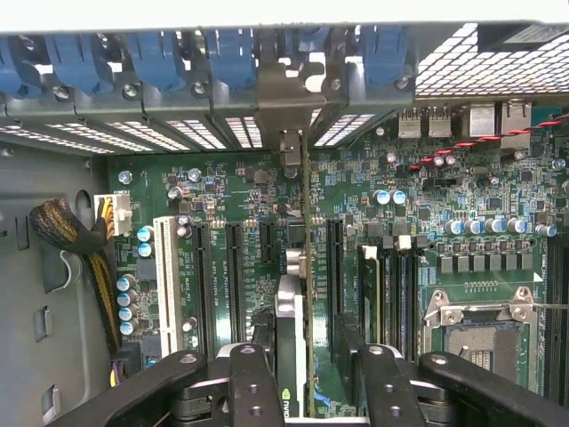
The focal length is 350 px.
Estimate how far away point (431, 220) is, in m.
0.218
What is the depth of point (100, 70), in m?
0.092
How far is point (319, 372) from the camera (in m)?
0.222
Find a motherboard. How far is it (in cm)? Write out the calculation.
Position in the image: (431, 251)
Endpoints: (121, 291), (547, 259)
Span in pixels = √((547 - 121)² + (291 - 259)²) = 427 px
Physical span ≈ 26.9 cm
Depth = focal length × physical span / span in pixels = 350 × 26.9 / 427 = 22.0 cm
